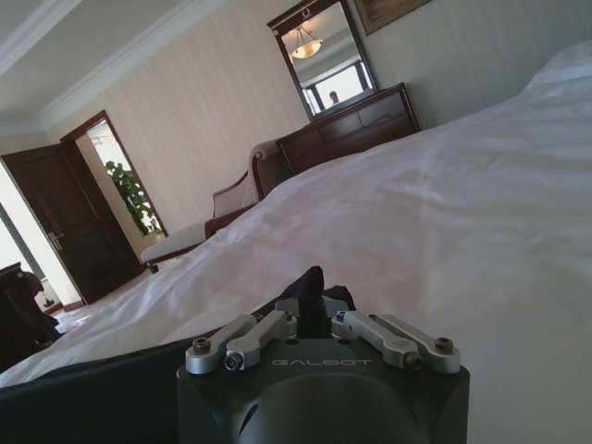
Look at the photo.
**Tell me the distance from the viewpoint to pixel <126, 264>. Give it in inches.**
197 in

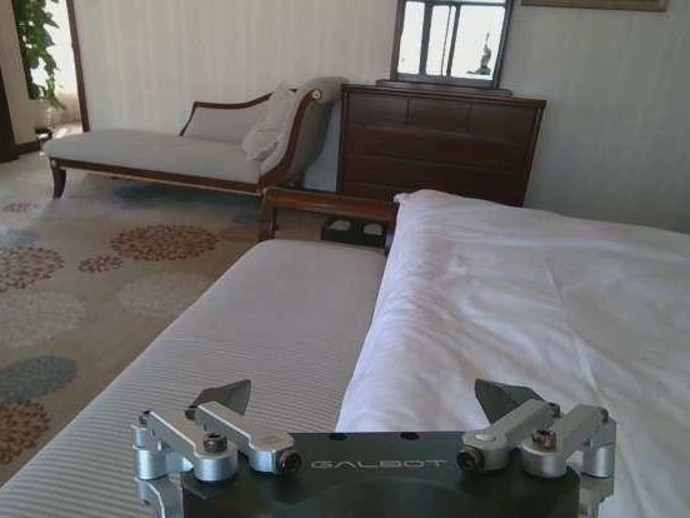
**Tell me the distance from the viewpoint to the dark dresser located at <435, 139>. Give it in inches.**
117 in

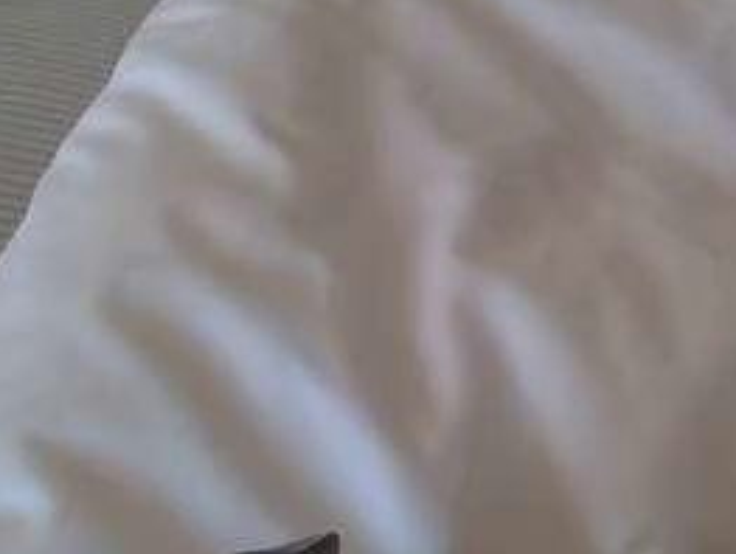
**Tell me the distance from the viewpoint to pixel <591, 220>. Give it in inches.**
15 in

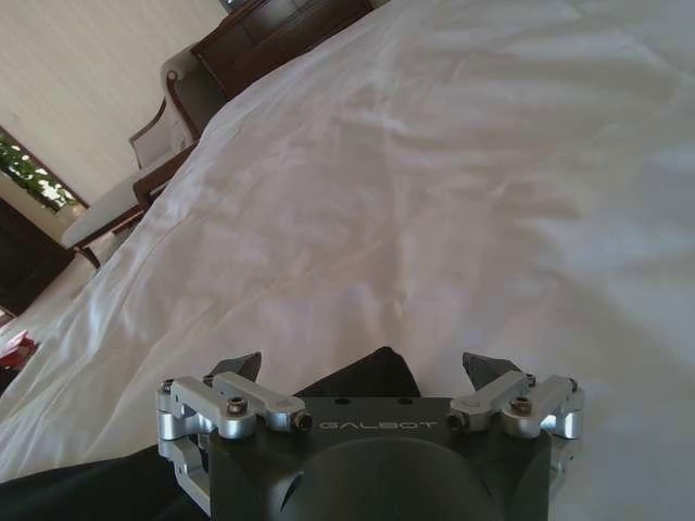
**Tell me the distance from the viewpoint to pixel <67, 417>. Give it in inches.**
16 in

